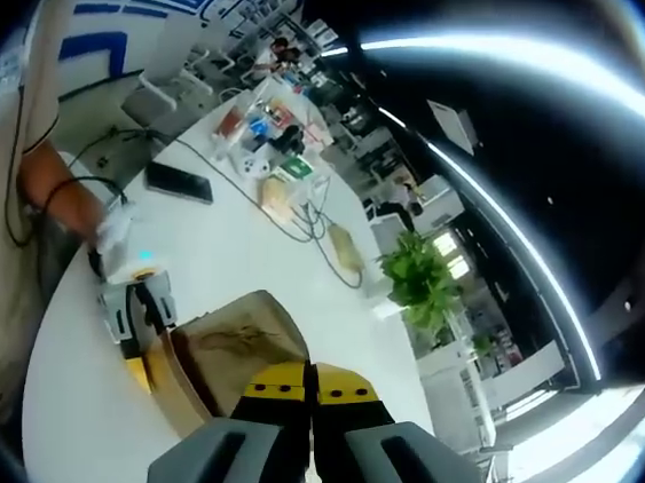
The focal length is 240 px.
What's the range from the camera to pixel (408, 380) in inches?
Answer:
31.0
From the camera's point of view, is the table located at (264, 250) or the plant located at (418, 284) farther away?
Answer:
plant
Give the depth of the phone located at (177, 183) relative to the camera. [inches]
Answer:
16.7
